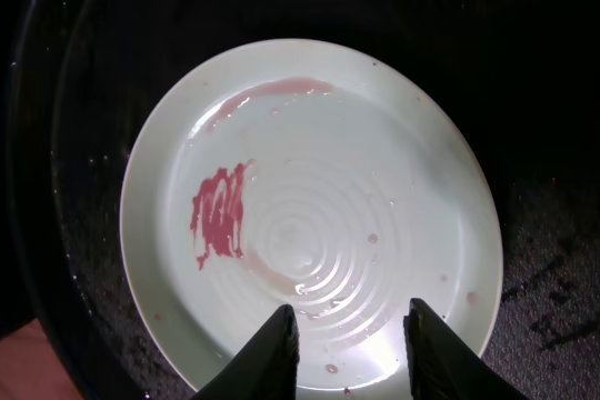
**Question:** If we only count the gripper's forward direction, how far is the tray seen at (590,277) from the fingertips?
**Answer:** 1.7 in.

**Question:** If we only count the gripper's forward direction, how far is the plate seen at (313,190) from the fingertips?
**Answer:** 3.4 in.

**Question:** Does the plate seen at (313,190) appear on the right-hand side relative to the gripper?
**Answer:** No.

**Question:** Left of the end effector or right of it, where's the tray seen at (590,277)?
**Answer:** Right.

